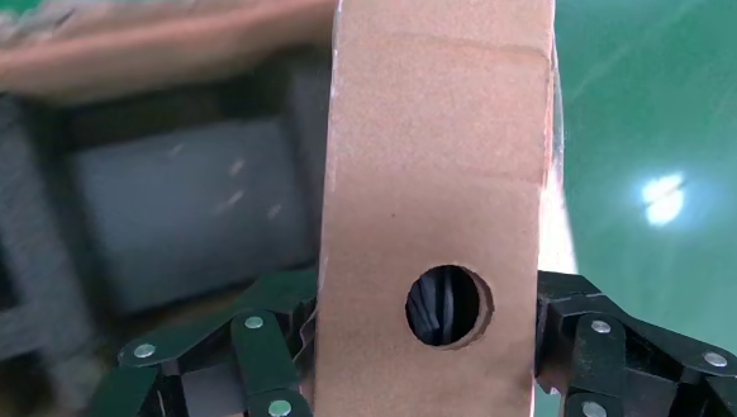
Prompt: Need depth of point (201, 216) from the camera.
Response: 57.8 cm.

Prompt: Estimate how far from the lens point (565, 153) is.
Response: 59.1 cm.

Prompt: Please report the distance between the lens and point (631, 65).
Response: 59.5 cm.

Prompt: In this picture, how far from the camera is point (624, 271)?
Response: 62.3 cm.

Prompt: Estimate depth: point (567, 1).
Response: 57.2 cm.

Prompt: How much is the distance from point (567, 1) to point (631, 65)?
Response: 10.1 cm.

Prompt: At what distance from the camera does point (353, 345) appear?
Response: 11.9 cm.

